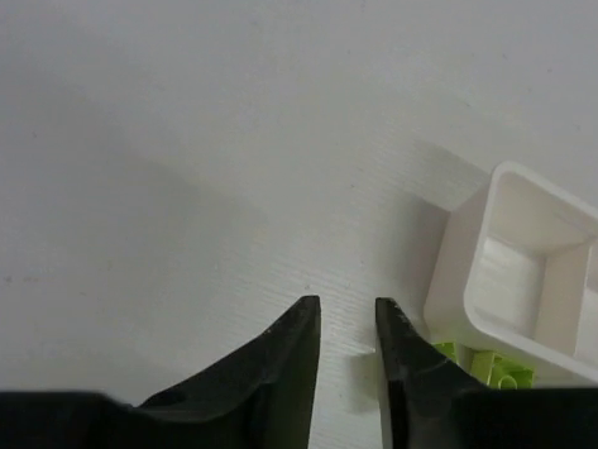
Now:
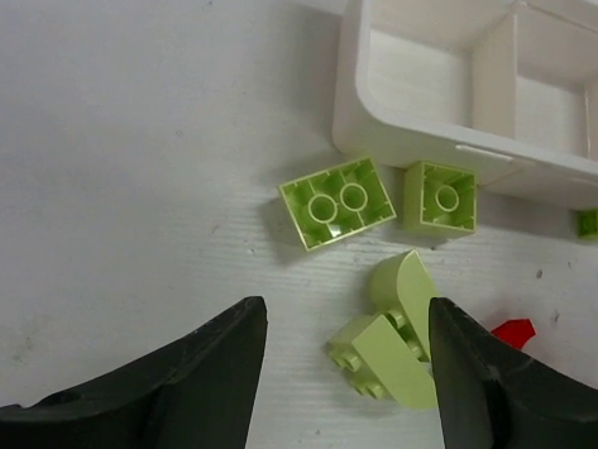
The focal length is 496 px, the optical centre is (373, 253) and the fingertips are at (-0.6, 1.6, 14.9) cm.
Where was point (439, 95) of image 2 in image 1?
[514, 291]
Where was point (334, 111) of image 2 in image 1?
[428, 291]
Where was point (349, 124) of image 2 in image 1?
[443, 311]
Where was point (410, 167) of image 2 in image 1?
[482, 351]
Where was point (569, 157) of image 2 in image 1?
out of view
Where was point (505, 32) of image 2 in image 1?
[580, 255]
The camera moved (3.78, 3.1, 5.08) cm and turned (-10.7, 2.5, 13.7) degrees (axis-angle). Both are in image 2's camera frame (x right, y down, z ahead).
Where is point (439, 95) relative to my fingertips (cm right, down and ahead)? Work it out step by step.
Match in image 1: (514, 291)
Lens distortion: small
With the camera's turn undone = (514, 291) rotated by (10.7, -2.5, -13.7) degrees = (486, 167)
Shift in y = 167 − 95 = 72 px
Pixels from centre = 167 − 253 = -86 px
Depth = (focal length × move down − pixels from centre × move ahead) ÷ shift = (496 × 3.1 − (-86) × 5.08) ÷ 72 = (1537.6 − (-436.88)) ÷ 72 = 1974.48 ÷ 72 = 27.4 cm
Right of the camera = (x − centre x) × depth ÷ focal length = (439 − 373) × 27.4 ÷ 496 = 3.6 cm
Down from the camera = (y − centre y) × depth ÷ focal length = (95 − 253) × 27.4 ÷ 496 = -8.7 cm
From the fingertips = (right, down, depth) − fingertips = (3.6, -8.7, 27.4) − (-0.6, 1.6, 14.9) = (4.2, -10.3, 12.5) cm
Between the fingers? no
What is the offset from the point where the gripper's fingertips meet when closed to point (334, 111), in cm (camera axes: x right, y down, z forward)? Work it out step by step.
Match in image 1: (428, 291)
Lens distortion: small
With the camera's turn undone = (428, 291) rotated by (10.7, -2.5, -13.7) degrees = (403, 187)
Shift in y = 187 − 111 = 76 px
Pixels from centre = 187 − 253 = -66 px
Depth = (focal length × move down − pixels from centre × move ahead) ÷ shift = (496 × 3.1 − (-66) × 5.08) ÷ 76 = (1537.6 − (-335.28)) ÷ 76 = 1872.88 ÷ 76 = 24.6 cm
Right of the camera = (x − centre x) × depth ÷ focal length = (334 − 373) × 24.6 ÷ 496 = -1.9 cm
Down from the camera = (y − centre y) × depth ÷ focal length = (111 − 253) × 24.6 ÷ 496 = -7.0 cm
From the fingertips = (right, down, depth) − fingertips = (-1.9, -7.0, 24.6) − (-0.6, 1.6, 14.9) = (-1.3, -8.6, 9.7) cm
Between the fingers? no
